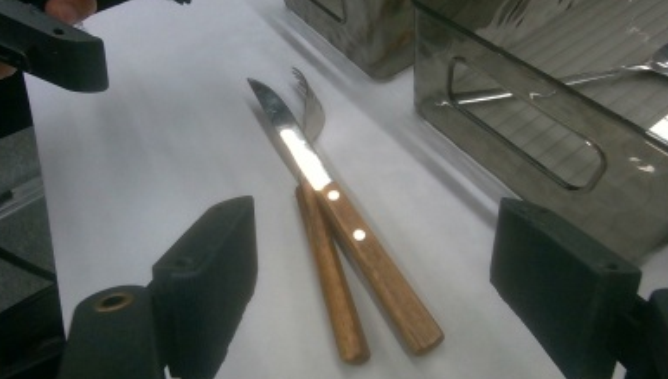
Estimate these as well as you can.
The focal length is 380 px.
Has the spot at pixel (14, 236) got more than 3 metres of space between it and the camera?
no

